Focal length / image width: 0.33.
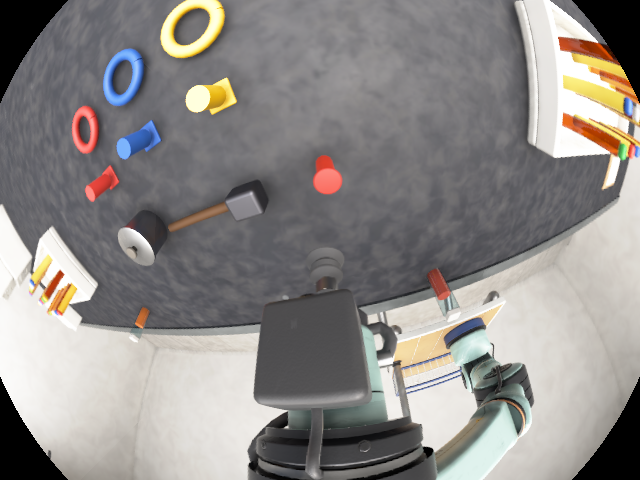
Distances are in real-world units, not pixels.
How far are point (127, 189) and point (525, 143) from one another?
0.909 meters

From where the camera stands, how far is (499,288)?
233.0 centimetres

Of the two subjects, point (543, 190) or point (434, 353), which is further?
point (434, 353)

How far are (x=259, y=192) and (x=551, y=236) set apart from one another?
1.057m

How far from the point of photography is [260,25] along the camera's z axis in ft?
0.582

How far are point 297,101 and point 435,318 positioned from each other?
3.168 m

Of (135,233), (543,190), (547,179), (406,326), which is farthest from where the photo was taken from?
(406,326)

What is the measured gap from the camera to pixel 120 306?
636mm

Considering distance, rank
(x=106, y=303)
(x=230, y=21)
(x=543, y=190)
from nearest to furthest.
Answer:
(x=230, y=21), (x=543, y=190), (x=106, y=303)

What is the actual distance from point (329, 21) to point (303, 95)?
129 mm

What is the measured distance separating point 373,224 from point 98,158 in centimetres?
64.6

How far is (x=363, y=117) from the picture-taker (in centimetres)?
28.2

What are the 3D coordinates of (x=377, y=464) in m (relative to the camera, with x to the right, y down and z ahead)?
(0.015, 0.060, 0.031)

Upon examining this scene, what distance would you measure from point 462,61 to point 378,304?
629 mm

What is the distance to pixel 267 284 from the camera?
20.42 inches

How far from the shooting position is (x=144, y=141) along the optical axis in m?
0.234

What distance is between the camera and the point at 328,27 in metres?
0.187

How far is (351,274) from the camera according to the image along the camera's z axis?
507mm

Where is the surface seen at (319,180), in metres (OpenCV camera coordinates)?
(-0.001, -0.073, 0.250)

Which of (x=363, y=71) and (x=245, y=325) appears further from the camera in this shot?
(x=245, y=325)

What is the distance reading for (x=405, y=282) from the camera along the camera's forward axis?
0.544m

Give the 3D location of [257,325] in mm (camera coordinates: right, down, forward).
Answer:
(-210, 287, 643)

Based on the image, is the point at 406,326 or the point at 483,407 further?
the point at 406,326
